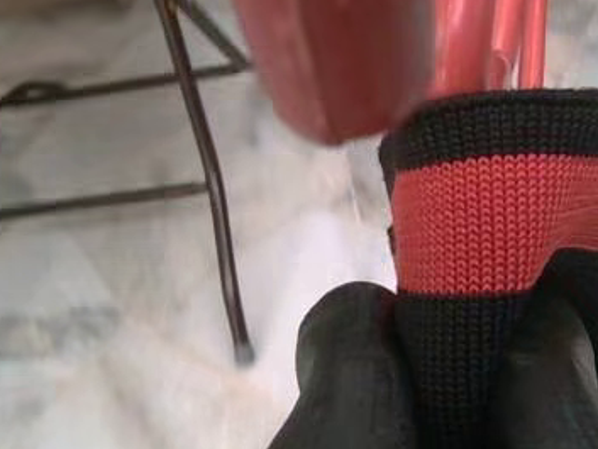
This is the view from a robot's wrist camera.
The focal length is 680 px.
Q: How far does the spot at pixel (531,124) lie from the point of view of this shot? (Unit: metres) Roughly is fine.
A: About 0.07 metres from the camera.
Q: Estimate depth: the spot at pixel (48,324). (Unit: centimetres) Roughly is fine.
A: Approximately 101 centimetres.
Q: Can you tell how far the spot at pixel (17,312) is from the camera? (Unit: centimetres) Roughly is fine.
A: It's 104 centimetres away.
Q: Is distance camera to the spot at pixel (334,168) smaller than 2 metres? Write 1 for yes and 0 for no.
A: 1
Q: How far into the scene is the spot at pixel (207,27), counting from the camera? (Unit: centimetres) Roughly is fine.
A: Looks like 87 centimetres.
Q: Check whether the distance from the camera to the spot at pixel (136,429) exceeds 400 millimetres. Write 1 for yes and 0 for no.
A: 1
